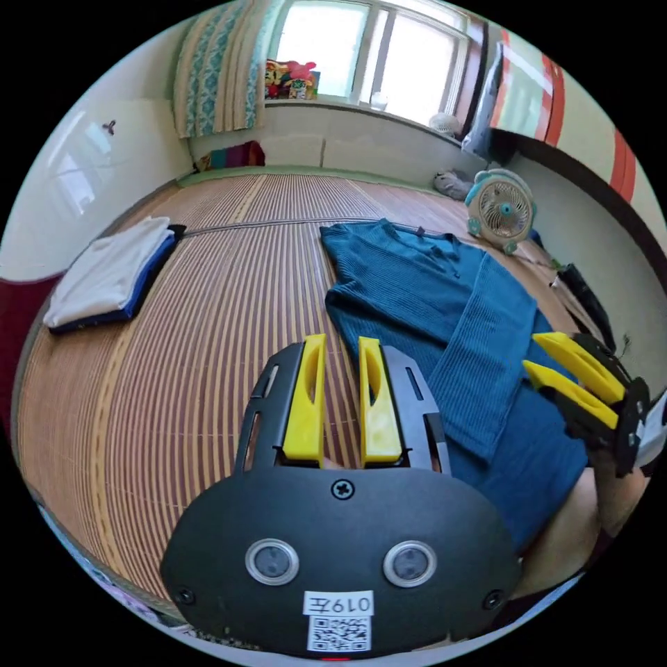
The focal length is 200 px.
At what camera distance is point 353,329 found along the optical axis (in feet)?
0.816

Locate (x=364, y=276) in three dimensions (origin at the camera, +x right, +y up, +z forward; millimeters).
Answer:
(46, 104, 315)

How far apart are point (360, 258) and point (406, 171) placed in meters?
1.556

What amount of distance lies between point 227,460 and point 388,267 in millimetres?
387

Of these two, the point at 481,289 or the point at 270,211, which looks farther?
the point at 270,211

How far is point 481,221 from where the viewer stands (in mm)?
607

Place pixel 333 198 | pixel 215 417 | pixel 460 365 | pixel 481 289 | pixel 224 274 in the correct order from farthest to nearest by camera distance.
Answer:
1. pixel 333 198
2. pixel 481 289
3. pixel 224 274
4. pixel 460 365
5. pixel 215 417

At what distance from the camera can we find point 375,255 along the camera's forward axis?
0.372 metres

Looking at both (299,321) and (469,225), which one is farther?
(469,225)

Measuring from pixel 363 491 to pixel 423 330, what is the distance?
0.253 meters

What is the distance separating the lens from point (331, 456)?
17.7 cm

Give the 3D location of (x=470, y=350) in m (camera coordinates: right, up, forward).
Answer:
(0.209, -0.017, 0.266)

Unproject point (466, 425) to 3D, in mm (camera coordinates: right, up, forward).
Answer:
(166, -109, 204)

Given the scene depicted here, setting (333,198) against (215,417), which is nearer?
(215,417)

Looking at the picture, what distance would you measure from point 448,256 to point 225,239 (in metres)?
0.560

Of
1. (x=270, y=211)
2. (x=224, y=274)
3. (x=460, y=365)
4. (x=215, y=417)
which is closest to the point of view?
(x=215, y=417)

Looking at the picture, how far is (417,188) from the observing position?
3.564ft

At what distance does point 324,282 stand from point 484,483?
37.9 cm

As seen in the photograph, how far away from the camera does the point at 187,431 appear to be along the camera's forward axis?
16.7cm

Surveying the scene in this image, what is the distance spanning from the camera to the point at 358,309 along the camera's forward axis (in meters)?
0.270

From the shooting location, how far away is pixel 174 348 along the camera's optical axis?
0.721 feet

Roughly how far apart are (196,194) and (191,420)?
103.4cm

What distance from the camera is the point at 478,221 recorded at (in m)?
0.614
